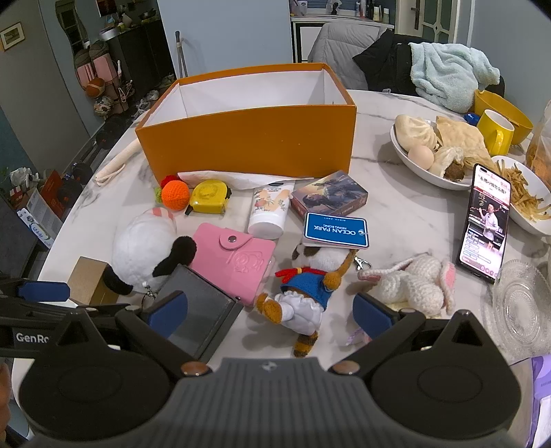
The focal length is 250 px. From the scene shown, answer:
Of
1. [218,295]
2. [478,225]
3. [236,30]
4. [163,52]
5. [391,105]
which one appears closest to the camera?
[218,295]

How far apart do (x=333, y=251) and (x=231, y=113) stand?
20.2 centimetres

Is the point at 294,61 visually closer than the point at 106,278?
No

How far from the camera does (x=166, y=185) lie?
0.34m

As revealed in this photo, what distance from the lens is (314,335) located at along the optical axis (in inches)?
8.90

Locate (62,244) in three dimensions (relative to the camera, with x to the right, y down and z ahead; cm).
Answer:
(-37.0, 2.2, 34.7)

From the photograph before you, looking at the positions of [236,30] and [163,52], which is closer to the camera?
[236,30]

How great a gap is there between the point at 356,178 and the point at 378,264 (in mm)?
147

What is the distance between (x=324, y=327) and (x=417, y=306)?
99 millimetres

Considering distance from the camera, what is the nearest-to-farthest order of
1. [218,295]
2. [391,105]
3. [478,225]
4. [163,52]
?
[218,295] → [478,225] → [391,105] → [163,52]

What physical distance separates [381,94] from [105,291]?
0.72 meters

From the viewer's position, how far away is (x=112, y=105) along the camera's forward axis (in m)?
2.15

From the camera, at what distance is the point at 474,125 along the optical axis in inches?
17.28

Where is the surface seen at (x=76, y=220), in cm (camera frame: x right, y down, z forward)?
(-36.2, -2.1, 38.0)

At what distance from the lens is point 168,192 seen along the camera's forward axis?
0.34m

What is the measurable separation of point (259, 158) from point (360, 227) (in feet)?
0.58

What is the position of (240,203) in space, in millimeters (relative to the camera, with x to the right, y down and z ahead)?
(-43, -39, 358)

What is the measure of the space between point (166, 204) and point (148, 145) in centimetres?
8.9

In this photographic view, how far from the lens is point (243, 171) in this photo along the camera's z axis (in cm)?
36.0

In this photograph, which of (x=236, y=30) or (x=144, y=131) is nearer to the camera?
(x=144, y=131)

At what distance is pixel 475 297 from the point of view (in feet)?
0.77

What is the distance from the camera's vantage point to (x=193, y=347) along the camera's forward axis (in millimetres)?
204

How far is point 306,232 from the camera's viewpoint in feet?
0.75
